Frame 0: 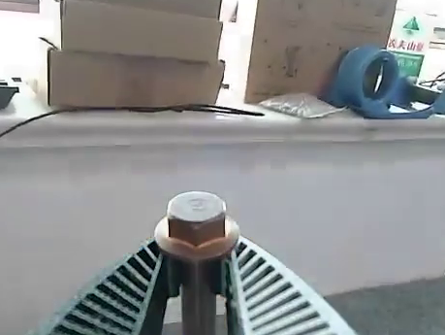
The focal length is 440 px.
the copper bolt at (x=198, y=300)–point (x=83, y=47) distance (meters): 0.29
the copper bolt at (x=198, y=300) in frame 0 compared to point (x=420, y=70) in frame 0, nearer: copper bolt at (x=198, y=300) in frame 0
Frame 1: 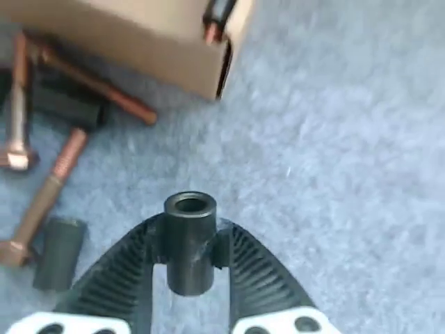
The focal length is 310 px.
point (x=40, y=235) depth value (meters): 0.17
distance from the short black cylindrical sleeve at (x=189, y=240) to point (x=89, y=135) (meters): 0.11
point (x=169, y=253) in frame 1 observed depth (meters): 0.11
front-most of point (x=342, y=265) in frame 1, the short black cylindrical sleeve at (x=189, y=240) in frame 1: short black cylindrical sleeve at (x=189, y=240) in frame 1
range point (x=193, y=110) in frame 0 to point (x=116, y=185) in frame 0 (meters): 0.11
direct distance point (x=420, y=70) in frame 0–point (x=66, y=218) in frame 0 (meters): 0.48
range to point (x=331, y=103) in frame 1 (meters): 0.17
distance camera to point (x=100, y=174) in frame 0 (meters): 0.42
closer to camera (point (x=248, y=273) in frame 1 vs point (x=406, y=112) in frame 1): point (x=248, y=273) in frame 1
